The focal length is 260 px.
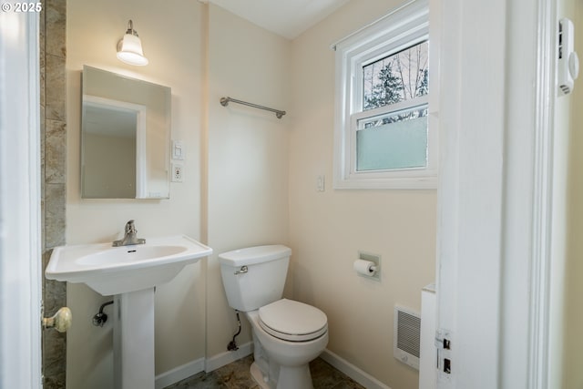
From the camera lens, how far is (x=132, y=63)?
1425 millimetres

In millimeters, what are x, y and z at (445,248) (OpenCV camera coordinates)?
(263, 92, 437)

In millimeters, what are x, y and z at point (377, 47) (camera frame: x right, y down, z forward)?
(540, -920, 1611)

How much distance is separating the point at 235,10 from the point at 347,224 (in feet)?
5.38

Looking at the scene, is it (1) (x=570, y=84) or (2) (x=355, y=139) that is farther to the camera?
(2) (x=355, y=139)

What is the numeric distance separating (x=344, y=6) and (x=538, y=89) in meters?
1.71

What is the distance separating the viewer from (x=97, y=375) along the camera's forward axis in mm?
1370

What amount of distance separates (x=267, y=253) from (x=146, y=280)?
75 cm

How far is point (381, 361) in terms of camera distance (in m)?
1.51

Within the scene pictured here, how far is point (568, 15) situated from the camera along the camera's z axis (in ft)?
1.50

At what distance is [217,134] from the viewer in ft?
5.70

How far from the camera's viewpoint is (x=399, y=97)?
1544 millimetres

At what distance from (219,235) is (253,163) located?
0.58m

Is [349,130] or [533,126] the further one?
[349,130]

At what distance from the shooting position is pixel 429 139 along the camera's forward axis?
4.32 feet

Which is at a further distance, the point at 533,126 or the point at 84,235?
the point at 84,235

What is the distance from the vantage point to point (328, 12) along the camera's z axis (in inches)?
69.5

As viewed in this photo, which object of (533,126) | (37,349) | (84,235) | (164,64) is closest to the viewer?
(533,126)

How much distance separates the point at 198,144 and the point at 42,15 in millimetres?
907

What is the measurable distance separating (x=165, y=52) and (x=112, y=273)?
1304mm

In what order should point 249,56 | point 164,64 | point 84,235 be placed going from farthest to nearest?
point 249,56 > point 164,64 > point 84,235

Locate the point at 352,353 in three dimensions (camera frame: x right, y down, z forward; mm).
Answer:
(393, 1034, 1665)

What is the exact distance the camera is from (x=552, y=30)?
1.25 feet
